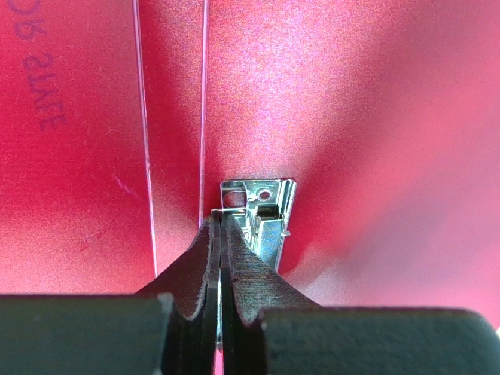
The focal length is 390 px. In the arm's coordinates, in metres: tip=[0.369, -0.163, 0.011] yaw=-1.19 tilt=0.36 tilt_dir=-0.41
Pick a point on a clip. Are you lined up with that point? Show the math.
Clip: pixel (264, 212)
Where the gripper would land: (218, 221)
Error right in the picture ~ 0.019 m
Error up in the picture ~ 0.002 m
Picture right, in the arm's axes = (cos(yaw), sin(yaw)) = (cos(-1.19), sin(-1.19)) = (0.372, -0.928)
Picture up, in the arm's axes = (-sin(yaw), cos(yaw)) = (0.928, 0.372)
Move = error right * picture right + error up * picture up = 0.019 * (0.372, -0.928) + 0.002 * (0.928, 0.372) = (0.009, -0.017) m
Target = tip + move = (0.369, -0.163) + (0.009, -0.017) = (0.378, -0.180) m
Length of the move = sqrt(0.009**2 + (-0.017)**2) = 0.019 m
Lined up (within 0.02 m)? 0.019 < 0.02, so yes
